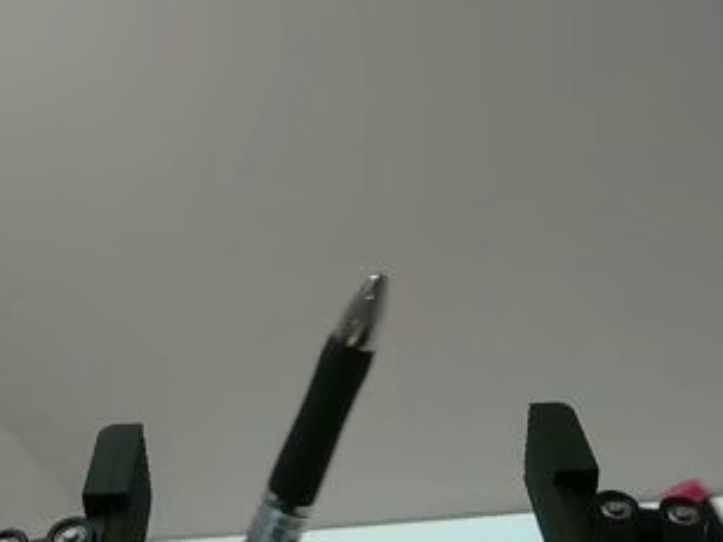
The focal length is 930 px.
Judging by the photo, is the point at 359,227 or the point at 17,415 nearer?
the point at 359,227

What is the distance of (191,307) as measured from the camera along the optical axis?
61.6cm

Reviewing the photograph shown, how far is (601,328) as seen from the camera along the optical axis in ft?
1.54

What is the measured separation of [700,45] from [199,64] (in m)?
0.24

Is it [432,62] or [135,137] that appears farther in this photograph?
[135,137]

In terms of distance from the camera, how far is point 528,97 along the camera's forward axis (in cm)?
39.4

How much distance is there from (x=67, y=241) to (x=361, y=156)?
26.5 centimetres

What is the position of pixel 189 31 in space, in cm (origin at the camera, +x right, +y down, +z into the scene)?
(-8.6, -11.9, 45.0)

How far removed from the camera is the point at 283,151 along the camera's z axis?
1.577ft

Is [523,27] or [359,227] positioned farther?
[359,227]

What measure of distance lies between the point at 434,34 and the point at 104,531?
11.30 inches

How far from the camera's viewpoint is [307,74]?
17.19 inches

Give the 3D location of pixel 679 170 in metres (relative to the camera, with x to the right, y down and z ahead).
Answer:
(0.131, -0.042, 0.388)

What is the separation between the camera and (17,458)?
0.82m

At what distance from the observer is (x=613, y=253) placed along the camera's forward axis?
434 millimetres

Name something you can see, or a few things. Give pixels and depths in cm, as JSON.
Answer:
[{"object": "pen", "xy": [309, 453], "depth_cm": 20.7}]

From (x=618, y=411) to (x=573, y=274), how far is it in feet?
0.31

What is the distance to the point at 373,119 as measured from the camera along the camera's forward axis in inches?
17.30
